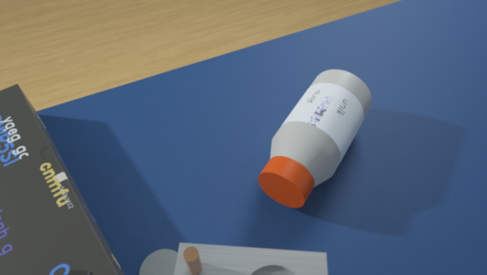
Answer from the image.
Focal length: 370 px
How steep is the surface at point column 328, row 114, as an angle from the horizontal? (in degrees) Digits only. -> 9
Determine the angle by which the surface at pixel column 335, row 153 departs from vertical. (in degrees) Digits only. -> 34
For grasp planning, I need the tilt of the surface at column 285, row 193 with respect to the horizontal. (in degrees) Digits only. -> 90
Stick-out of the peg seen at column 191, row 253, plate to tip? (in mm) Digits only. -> 18
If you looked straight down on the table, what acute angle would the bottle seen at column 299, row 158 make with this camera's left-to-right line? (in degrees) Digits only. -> 58
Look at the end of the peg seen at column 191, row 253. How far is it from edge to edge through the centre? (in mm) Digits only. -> 6
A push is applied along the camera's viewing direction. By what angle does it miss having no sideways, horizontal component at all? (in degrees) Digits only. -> 37
